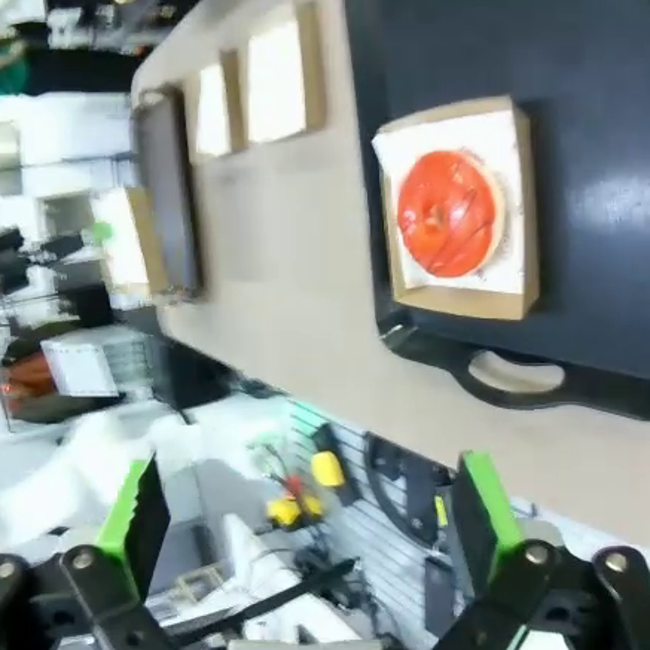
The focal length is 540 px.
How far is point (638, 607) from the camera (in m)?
0.07
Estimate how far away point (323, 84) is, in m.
0.52
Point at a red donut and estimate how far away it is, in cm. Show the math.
Pixel: (451, 214)
Endpoints: (446, 150), (446, 277)
Size in pixels = 277 - 150 = 127 px
Real size ≈ 9.3 cm
Depth = focal length × real size / size in pixels = 540 × 9.3 / 127 = 39.5 cm
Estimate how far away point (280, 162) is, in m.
0.63
